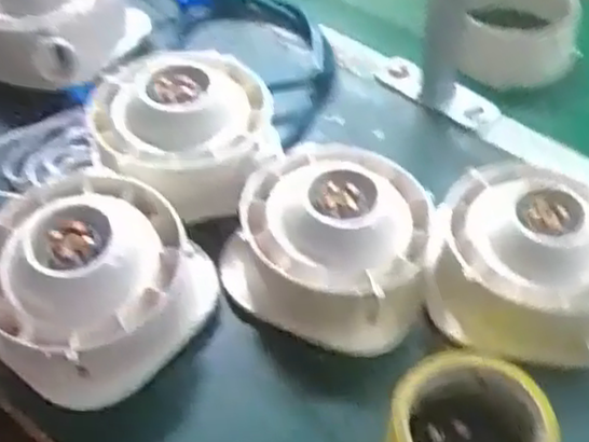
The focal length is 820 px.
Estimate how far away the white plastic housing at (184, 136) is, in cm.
62.0
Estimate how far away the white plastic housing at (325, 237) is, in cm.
58.0
